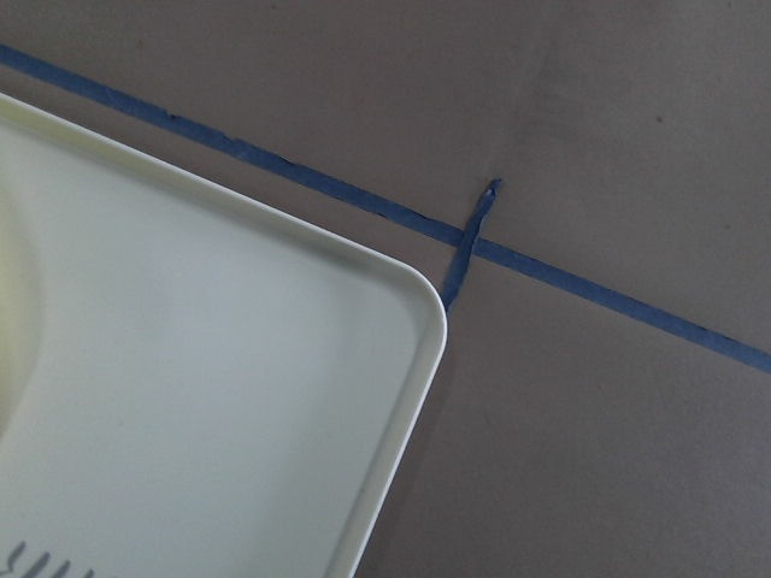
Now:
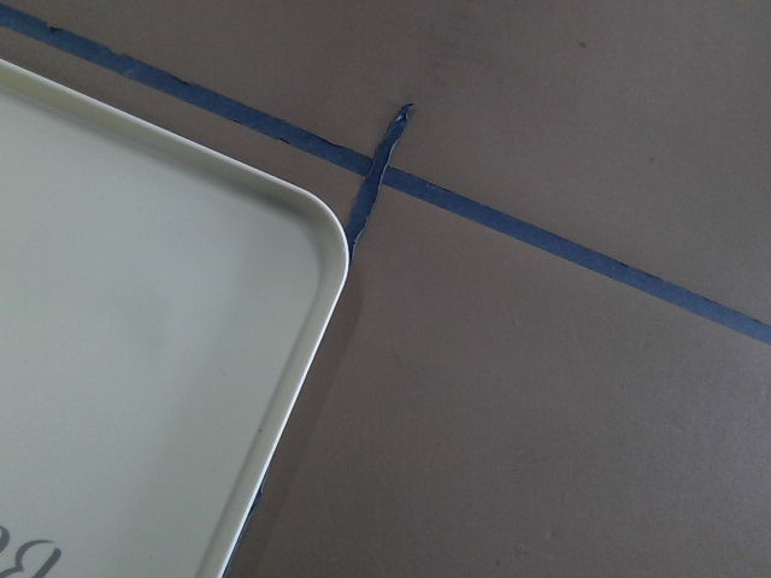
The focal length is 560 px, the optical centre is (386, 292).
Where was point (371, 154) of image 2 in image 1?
[463, 227]
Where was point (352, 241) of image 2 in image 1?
[447, 310]
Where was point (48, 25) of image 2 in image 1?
[168, 113]
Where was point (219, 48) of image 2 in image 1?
[322, 131]
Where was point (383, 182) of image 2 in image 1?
[474, 253]
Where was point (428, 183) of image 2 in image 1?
[516, 253]
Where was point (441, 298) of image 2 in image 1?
[530, 362]
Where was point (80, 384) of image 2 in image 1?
[202, 448]
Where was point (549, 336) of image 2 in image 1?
[633, 399]
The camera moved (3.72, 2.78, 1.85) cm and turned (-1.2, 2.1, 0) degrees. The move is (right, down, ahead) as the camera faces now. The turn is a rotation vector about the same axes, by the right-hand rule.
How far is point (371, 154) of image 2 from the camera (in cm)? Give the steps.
Same point in image 1: (463, 227)
Lens distortion: small
Without the rotation = (463, 227) rotated by (1.2, -2.1, 0) degrees = (442, 215)
Disparity in x = 442 − 371 = 71 px
Pixels from centre = 442 − 386 = 56 px
Depth = (focal length × move right − pixels from centre × move ahead) ÷ disparity = (560 × 3.72 − 56 × 1.85) ÷ 71 = (2083.2 − 103.6) ÷ 71 = 1979.6 ÷ 71 = 27.9 cm
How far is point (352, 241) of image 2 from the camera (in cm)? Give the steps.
Same point in image 1: (447, 310)
Lens distortion: small
Without the rotation = (447, 310) rotated by (1.2, -2.1, 0) degrees = (426, 298)
Disparity in x = 426 − 352 = 74 px
Pixels from centre = 426 − 386 = 40 px
Depth = (focal length × move right − pixels from centre × move ahead) ÷ disparity = (560 × 3.72 − 40 × 1.85) ÷ 74 = (2083.2 − 74) ÷ 74 = 2009.2 ÷ 74 = 27.2 cm
